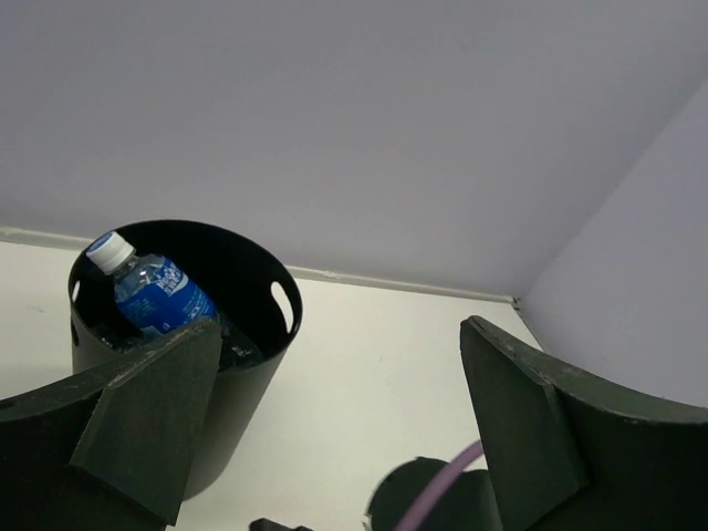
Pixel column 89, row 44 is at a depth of 54.4 centimetres.
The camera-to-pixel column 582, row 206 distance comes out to 96.9 centimetres.
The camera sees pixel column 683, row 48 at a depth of 75.9 centimetres.
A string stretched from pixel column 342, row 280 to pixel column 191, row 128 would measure 40.9 centimetres.
